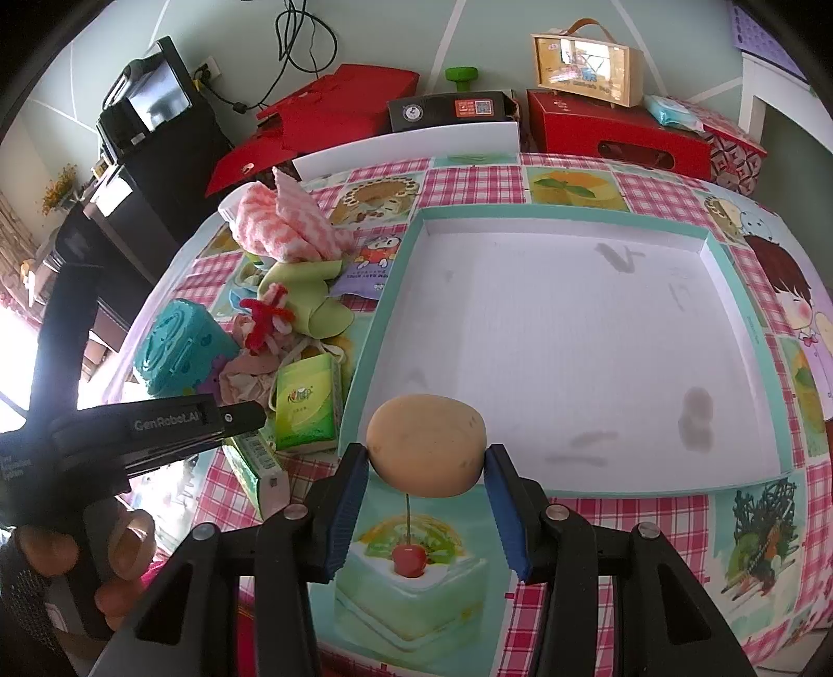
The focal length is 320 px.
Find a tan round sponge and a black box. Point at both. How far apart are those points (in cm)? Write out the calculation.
Tan round sponge: pixel (427, 444), depth ≈ 11.0 cm
Black box: pixel (453, 109), depth ≈ 35.8 cm
Gap in the image plane ≈ 41.1 cm
Depth gap = 35.8 - 11.0 = 24.8 cm
Total distance = √(gap in the image plane² + depth gap²) = √(41.1² + 24.8²) = 48.0 cm
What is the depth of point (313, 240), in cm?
24.4
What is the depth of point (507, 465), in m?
0.100
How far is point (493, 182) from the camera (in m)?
0.316
